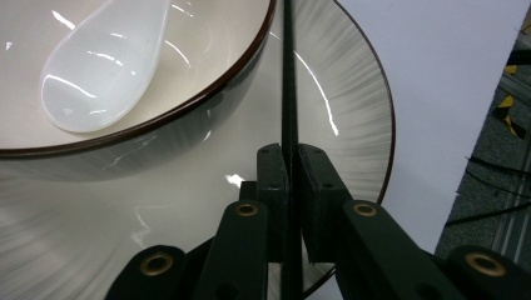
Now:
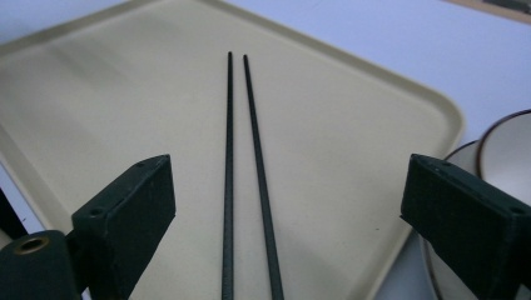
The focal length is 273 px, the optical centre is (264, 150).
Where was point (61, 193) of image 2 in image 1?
out of view
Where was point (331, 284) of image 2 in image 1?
out of view
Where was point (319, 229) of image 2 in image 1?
out of view
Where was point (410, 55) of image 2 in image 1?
out of view
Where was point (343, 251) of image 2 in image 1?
out of view
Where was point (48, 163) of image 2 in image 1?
out of view
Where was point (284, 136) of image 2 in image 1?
out of view
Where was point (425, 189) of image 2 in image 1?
on the gripper
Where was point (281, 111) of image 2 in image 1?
out of view
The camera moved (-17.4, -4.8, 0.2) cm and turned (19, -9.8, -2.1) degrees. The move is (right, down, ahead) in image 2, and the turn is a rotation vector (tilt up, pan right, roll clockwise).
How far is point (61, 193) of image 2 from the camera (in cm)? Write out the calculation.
In image 1: out of view, so can't triangulate
Depth ≈ 17.4 cm
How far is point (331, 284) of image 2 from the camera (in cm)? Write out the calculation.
In image 1: out of view, so can't triangulate
Depth ≈ 13.9 cm
